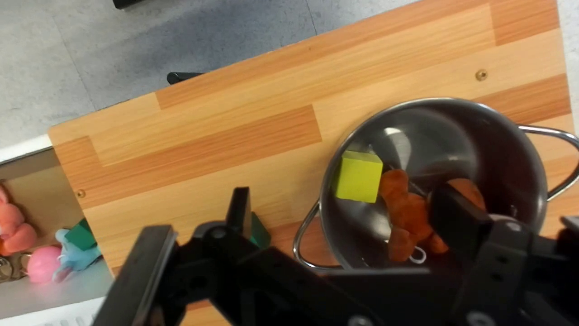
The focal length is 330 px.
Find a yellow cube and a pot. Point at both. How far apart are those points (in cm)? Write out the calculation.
Yellow cube: at (356, 182), depth: about 24.2 cm
Pot: at (443, 138), depth: about 25.0 cm
Gap across the image: about 7.4 cm
Depth gap = 25.0 - 24.2 = 0.8 cm
Distance = sqrt(gap across the image^2 + depth gap^2) = sqrt(7.4^2 + 0.8^2) = 7.4 cm
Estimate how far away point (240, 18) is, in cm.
75.7
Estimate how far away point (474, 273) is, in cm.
8.6
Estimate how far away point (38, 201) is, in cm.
41.2
